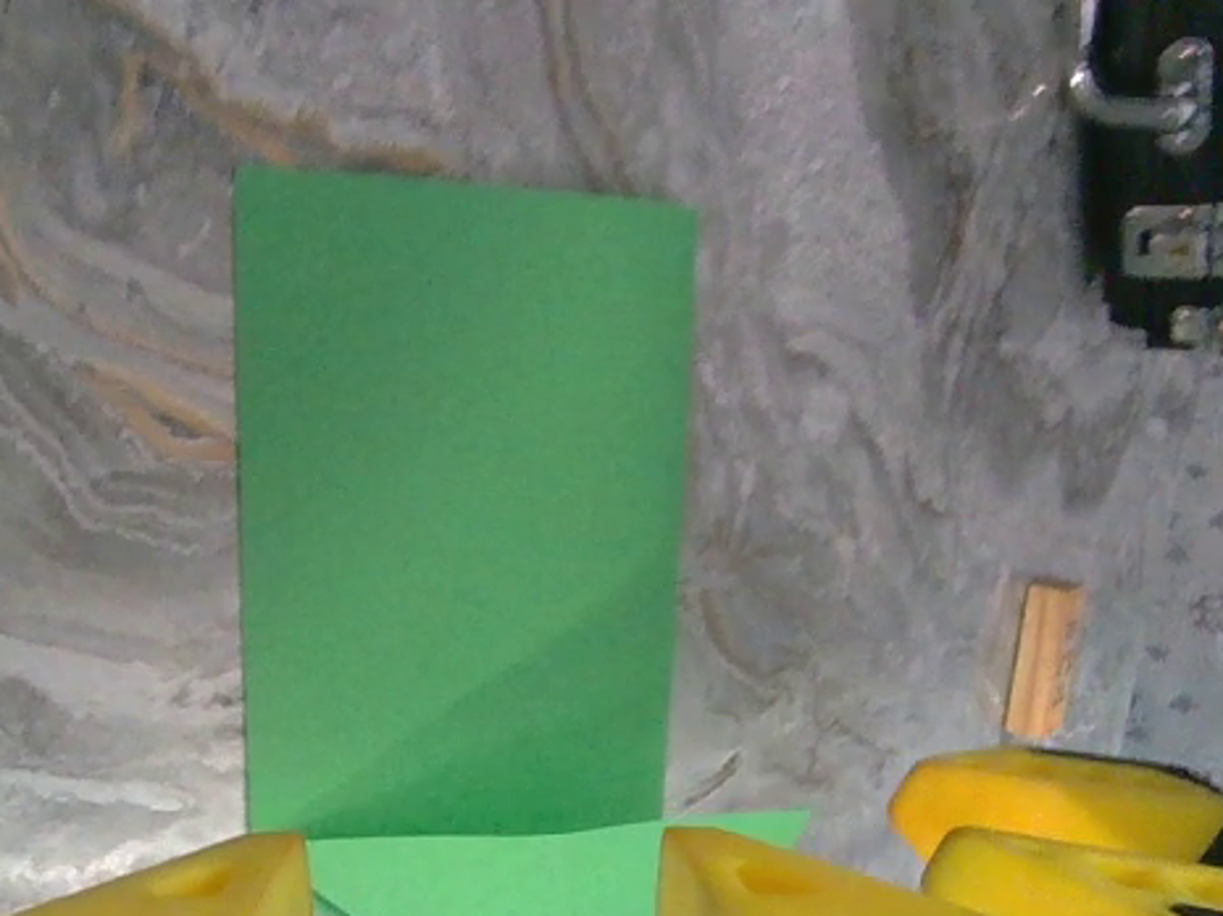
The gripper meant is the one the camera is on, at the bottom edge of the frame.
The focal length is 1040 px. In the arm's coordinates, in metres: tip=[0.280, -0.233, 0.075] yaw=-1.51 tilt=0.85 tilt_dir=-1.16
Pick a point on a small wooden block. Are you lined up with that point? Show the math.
Small wooden block: pixel (1050, 617)
Going straight down, the gripper lands at: (150, 716)
Gap right in the picture ≈ 0.367 m
Gap up in the picture ≈ -0.067 m (as if seen from straight overhead; perspective puts the point's pixel above the landing spot)
Picture right, in the arm's axes = (cos(yaw), sin(yaw)) = (cos(-1.51), sin(-1.51)) = (0.061, -0.998)
Picture up, in the arm's axes = (-sin(yaw), cos(yaw)) = (0.998, 0.061)
Move = gap right · picture right + gap up · picture up = 0.367 · (0.061, -0.998) + (-0.067) · (0.998, 0.061) = (-0.044, -0.370) m
Target = tip + move = (0.280, -0.233) + (-0.044, -0.370) = (0.236, -0.603) m
Distance to move = √((-0.044)² + (-0.370)²) = 0.373 m
Lined up (within 0.02 m)? 0.373 ≥ 0.02, so no
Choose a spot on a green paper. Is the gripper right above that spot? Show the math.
Green paper: pixel (466, 354)
Going straight down, the gripper lands at: (150, 716)
Gap right in the picture ≈ 0.057 m
Gap up in the picture ≈ 0.044 m
Picture right, in the arm's axes = (cos(yaw), sin(yaw)) = (cos(-1.51), sin(-1.51)) = (0.061, -0.998)
Picture up, in the arm's axes = (-sin(yaw), cos(yaw)) = (0.998, 0.061)
Move = gap right · picture right + gap up · picture up = 0.057 · (0.061, -0.998) + 0.044 · (0.998, 0.061) = (0.047, -0.054) m
Target = tip + move = (0.280, -0.233) + (0.047, -0.054) = (0.327, -0.287) m
Distance to move = √(0.047² + (-0.054)²) = 0.072 m
Lined up (within 0.02 m)? 0.072 ≥ 0.02, so no
